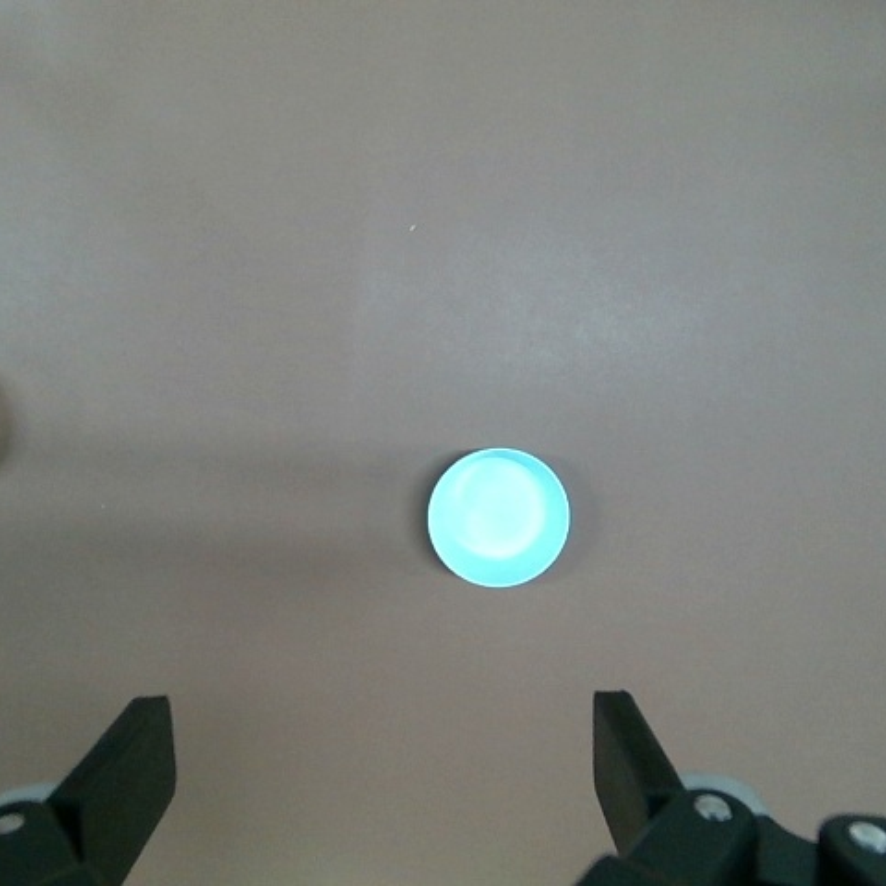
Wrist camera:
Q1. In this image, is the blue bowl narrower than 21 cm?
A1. yes

